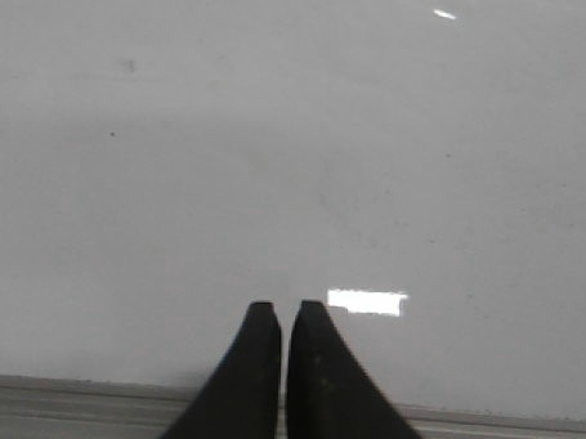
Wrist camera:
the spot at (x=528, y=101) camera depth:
15.5 centimetres
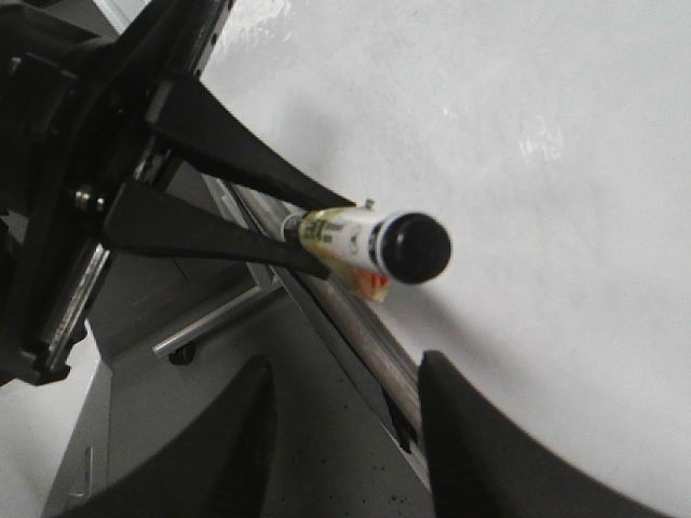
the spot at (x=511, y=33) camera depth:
21.9 centimetres
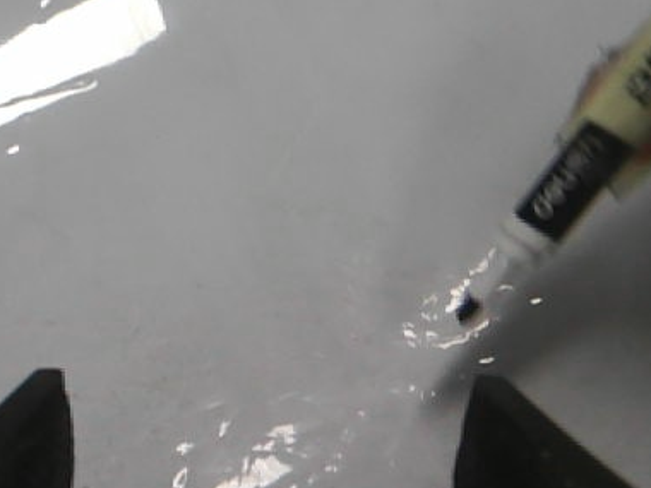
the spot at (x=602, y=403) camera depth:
24.5 centimetres
